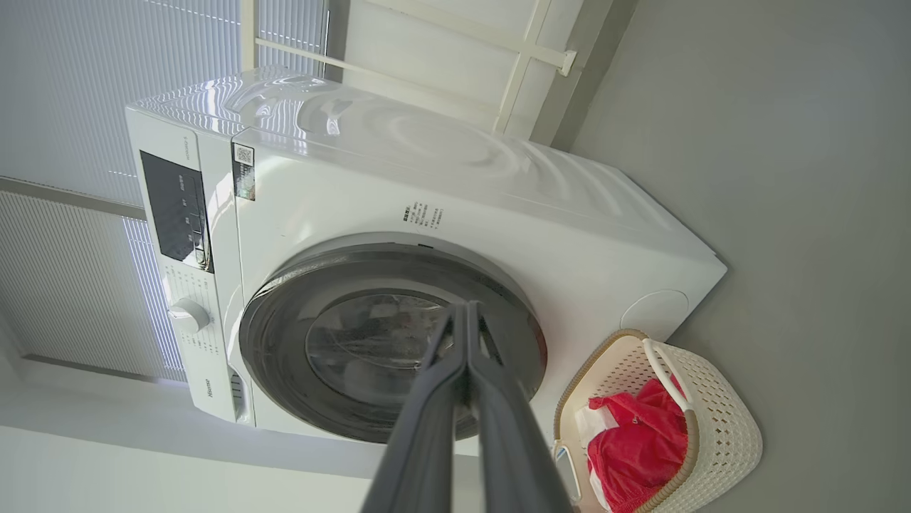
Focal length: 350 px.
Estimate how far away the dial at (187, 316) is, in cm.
51.5
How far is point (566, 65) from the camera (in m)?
1.001
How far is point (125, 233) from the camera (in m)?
1.428
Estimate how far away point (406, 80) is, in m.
1.114
